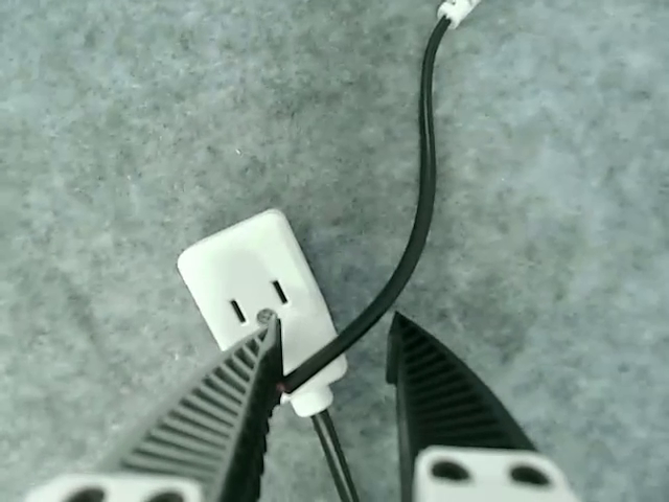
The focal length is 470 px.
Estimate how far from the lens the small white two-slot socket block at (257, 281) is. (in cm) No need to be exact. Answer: Approximately 13 cm
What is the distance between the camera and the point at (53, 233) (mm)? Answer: Approximately 143 mm
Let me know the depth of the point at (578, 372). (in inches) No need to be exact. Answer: Approximately 6 in
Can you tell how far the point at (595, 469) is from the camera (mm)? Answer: Approximately 148 mm
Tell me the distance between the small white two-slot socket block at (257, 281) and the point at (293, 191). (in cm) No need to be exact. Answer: Approximately 3 cm
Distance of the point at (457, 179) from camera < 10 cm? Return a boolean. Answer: False
